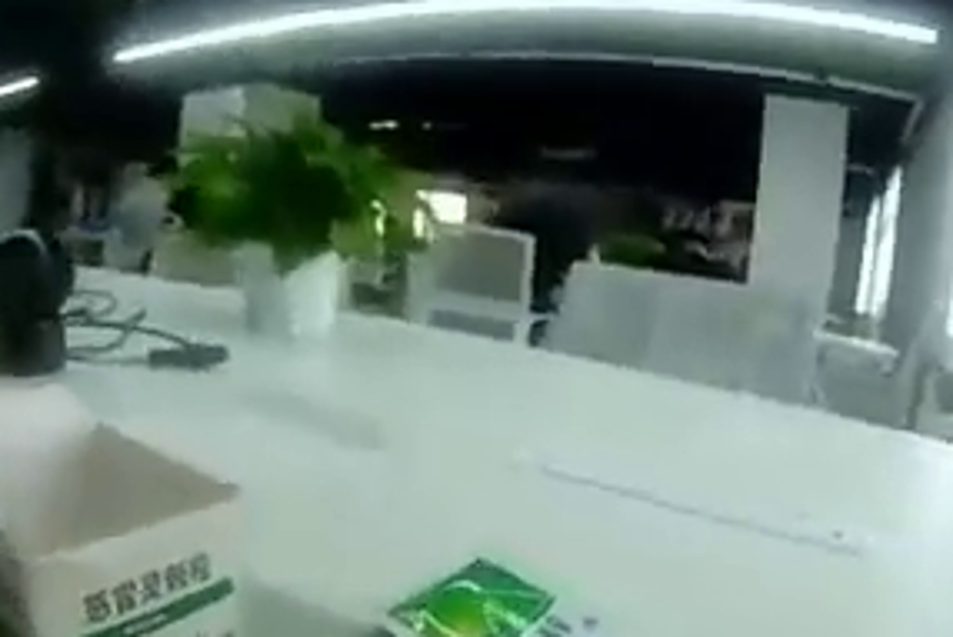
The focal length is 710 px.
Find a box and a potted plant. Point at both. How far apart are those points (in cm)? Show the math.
Box: at (94, 545), depth ≈ 16.6 cm
Potted plant: at (301, 201), depth ≈ 89.3 cm
Offset in the image plane ≈ 30.4 cm
Depth offset = 89.3 − 16.6 = 72.7 cm
Straight-line distance = √(offset in the image plane² + depth offset²) = √(30.4² + 72.7²) = 78.8 cm
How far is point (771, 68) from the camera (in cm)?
361.4
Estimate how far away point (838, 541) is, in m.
0.427
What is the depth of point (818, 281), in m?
3.950
